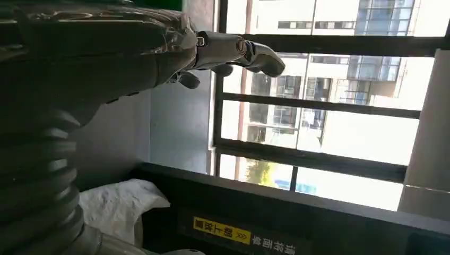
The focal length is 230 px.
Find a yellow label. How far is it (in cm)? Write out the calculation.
Location: (219, 229)
Endpoints: (193, 222), (250, 238)
Size in the image = √((250 - 193)² + (238 - 222)²) = 59 px
Real size ≈ 8.9 cm
Depth = focal length · real size / size in the image = 230 · 8.9 / 59 = 34.7 cm
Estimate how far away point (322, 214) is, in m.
0.281
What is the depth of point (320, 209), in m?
0.281
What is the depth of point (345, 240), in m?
0.273
